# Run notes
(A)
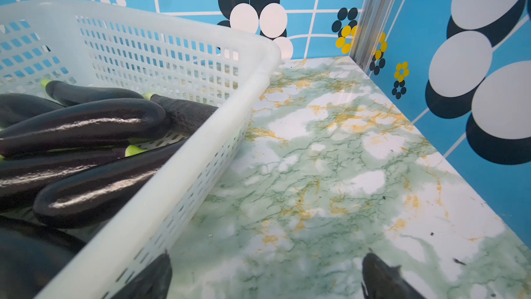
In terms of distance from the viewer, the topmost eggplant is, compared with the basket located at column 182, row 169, farther.
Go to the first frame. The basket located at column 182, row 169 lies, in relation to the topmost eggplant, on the right side of it in the image.
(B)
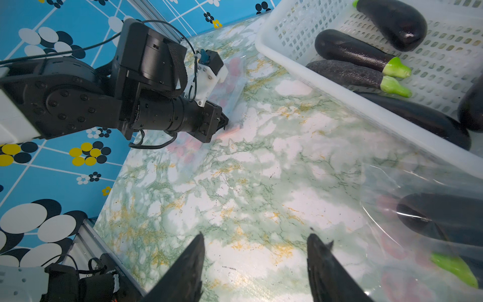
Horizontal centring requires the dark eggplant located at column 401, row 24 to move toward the left.
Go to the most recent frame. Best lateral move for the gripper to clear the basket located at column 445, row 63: left.
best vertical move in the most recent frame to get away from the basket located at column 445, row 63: down
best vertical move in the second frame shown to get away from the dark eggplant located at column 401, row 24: down
